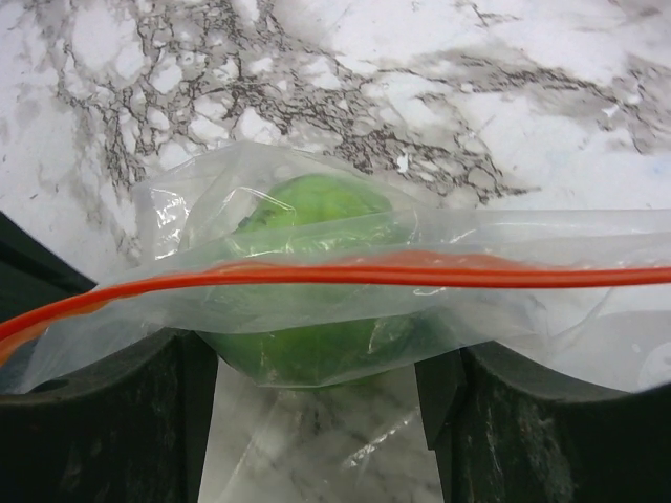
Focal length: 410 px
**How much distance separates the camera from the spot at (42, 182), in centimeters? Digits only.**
26.8

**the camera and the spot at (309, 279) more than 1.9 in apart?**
Yes.

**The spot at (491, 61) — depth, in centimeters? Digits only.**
19.1

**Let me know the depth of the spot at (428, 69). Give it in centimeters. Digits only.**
20.0

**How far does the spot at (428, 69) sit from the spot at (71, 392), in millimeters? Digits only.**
195

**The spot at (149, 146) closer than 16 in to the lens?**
Yes.

